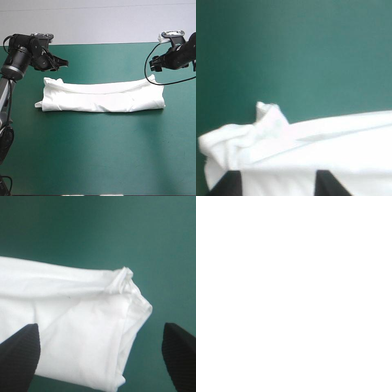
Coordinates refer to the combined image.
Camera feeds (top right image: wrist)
> Relative to my gripper, is the T-shirt @ (351,148) on the left or the right?
Right.
> depth of the T-shirt @ (351,148)
28.9 centimeters.
